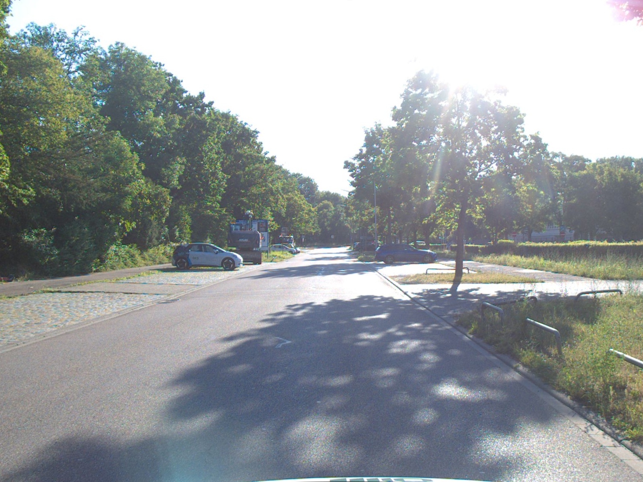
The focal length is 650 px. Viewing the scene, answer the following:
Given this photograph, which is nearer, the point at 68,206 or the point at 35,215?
the point at 35,215

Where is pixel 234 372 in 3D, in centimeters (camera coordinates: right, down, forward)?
(-102, 148, 774)

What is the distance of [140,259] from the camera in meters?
42.1

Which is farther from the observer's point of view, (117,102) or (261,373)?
(117,102)

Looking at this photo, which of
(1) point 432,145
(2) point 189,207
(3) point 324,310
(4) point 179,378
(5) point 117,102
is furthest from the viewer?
(2) point 189,207

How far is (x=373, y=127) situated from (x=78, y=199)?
38.1m

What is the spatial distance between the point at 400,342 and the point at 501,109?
18.2m

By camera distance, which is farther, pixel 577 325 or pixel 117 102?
pixel 117 102

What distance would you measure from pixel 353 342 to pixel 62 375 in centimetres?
418

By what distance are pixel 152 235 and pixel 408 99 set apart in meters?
25.5

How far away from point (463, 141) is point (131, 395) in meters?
22.2

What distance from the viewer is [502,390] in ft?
22.1

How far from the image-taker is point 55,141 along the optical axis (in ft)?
87.7

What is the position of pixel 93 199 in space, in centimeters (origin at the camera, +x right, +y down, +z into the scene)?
(-1080, -186, 3117)

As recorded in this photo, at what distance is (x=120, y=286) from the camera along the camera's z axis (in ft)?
82.5

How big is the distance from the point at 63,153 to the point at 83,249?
451 centimetres

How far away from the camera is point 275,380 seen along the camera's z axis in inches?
288

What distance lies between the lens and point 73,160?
1146 inches

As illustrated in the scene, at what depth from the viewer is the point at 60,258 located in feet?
97.9

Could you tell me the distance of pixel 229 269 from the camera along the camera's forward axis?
129 feet

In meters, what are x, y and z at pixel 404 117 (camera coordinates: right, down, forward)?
(3.24, -4.60, 25.18)

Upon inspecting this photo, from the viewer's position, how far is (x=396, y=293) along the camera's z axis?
20819mm

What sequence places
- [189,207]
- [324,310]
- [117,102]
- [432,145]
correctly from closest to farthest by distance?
[324,310] < [432,145] < [117,102] < [189,207]
